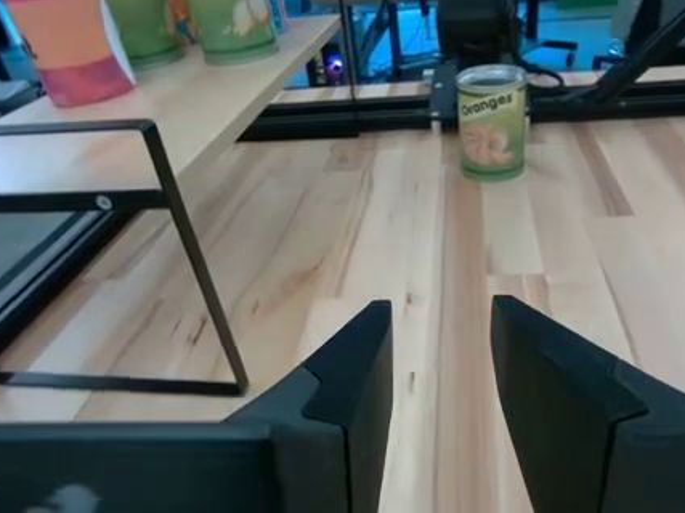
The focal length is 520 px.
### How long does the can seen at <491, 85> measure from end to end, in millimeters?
111 millimeters

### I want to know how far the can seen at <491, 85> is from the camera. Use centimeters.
48.7 centimeters

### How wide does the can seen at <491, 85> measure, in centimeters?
6.3 centimeters

